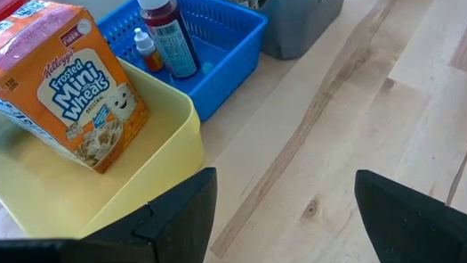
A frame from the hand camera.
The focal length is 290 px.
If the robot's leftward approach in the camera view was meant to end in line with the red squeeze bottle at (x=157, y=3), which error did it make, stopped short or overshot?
stopped short
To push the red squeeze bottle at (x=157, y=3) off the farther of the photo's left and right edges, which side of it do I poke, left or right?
left
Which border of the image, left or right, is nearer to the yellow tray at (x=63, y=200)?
left
